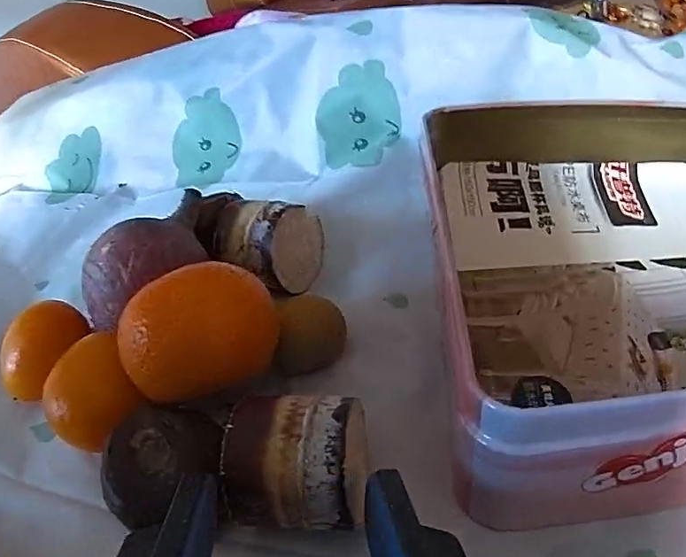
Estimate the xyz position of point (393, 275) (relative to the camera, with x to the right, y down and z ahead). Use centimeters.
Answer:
(1.9, -0.1, 20.7)

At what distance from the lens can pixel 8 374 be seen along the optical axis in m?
0.17

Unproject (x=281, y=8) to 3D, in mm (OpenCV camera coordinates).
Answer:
(-227, -1140, 2076)

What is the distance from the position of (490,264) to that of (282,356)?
8.7 cm

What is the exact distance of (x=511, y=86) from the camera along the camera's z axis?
0.25 m

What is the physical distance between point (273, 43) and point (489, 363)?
224mm

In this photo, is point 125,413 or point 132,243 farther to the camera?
point 132,243

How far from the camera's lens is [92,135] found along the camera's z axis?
0.32 m

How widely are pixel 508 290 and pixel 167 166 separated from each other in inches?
8.34

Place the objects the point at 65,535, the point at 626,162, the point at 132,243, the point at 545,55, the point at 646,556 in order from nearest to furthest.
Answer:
the point at 646,556
the point at 65,535
the point at 132,243
the point at 626,162
the point at 545,55

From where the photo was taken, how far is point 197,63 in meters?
0.30

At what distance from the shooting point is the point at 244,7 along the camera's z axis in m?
2.24

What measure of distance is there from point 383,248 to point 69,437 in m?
0.14

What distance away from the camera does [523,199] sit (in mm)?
222

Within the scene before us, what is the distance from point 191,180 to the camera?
0.974ft

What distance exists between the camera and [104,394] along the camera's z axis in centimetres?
15.2

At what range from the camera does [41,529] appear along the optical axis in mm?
138

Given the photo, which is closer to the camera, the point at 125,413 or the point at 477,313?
the point at 125,413

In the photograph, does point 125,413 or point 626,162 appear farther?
point 626,162

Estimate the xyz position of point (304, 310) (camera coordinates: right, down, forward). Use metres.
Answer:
(-0.012, 0.010, 0.172)

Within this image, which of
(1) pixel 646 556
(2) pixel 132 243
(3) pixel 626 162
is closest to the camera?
(1) pixel 646 556

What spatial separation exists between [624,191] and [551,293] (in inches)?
3.04

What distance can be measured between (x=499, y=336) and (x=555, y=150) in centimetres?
9.8
